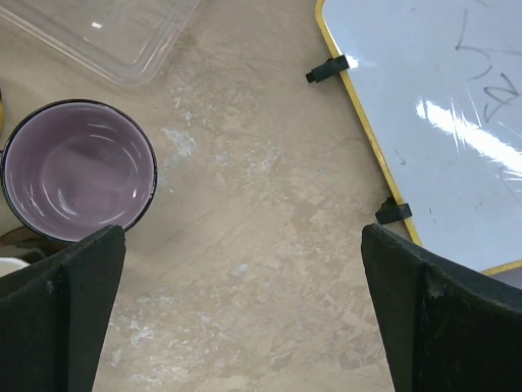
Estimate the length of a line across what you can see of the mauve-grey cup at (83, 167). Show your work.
Real size ≈ 8.7 cm
Edge pixels: (4, 185), (153, 152)
Size in pixels = √((153 - 4)² + (185 - 152)²) = 153 px
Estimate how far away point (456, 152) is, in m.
0.35
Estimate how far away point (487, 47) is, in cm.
32.8
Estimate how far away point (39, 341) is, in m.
0.09
